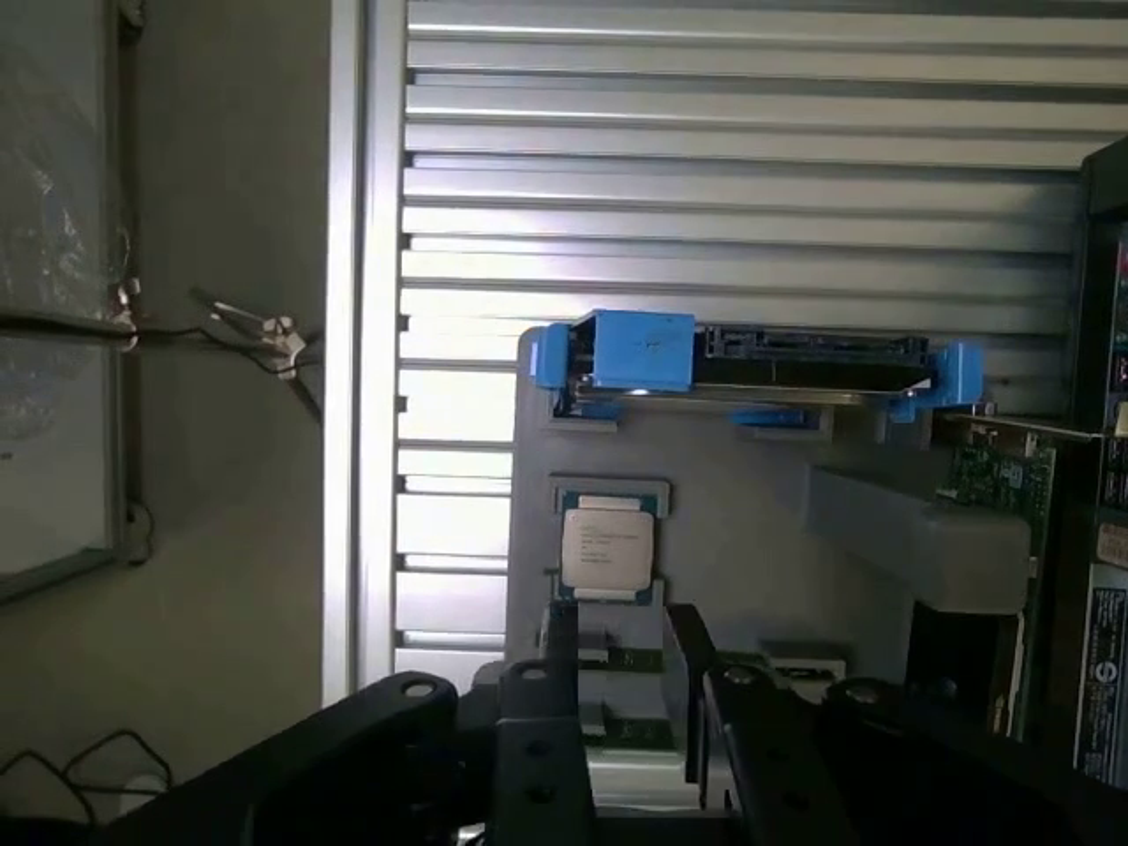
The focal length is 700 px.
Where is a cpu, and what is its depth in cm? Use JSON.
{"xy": [614, 543], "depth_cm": 32.6}
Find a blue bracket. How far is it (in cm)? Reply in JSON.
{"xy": [635, 351], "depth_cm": 18.2}
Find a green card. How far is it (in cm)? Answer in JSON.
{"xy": [994, 476], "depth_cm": 28.4}
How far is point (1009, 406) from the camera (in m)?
0.342
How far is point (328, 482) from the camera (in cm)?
34.7
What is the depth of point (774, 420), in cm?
32.0
